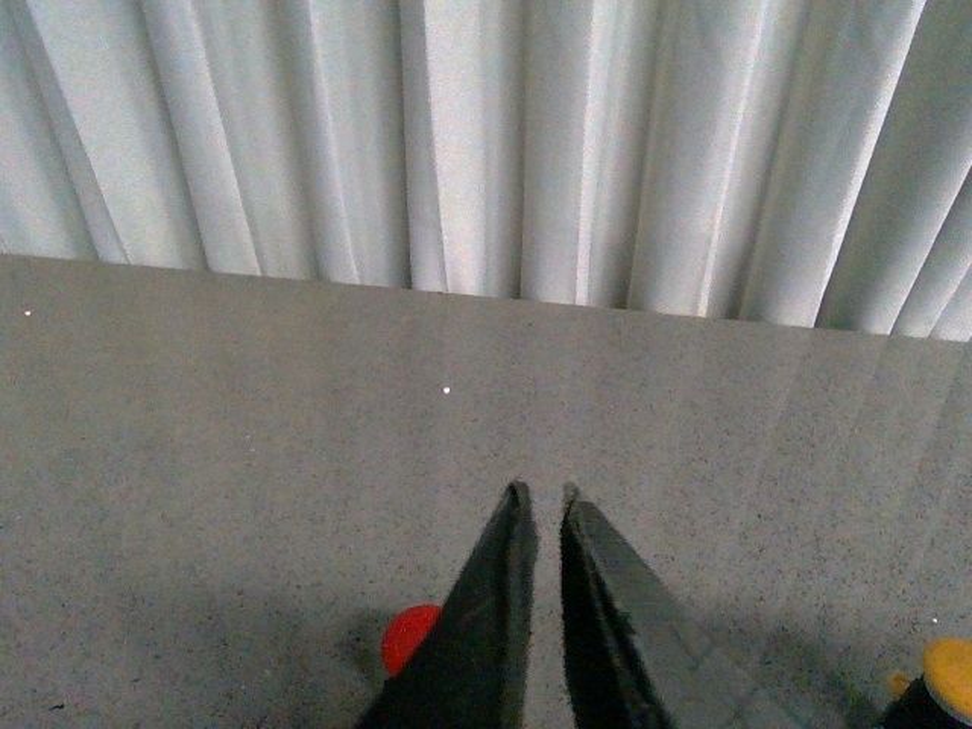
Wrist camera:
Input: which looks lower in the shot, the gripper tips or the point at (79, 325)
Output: the gripper tips
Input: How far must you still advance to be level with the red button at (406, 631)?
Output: 96 millimeters
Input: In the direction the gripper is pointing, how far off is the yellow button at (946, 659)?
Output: 88 millimeters
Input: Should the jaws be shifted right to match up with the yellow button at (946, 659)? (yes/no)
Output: yes
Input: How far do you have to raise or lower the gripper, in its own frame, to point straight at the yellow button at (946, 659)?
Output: 172 millimeters down
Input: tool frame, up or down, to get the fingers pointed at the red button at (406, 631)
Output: down
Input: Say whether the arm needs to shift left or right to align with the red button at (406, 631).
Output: left
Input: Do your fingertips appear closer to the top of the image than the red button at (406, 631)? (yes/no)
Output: yes
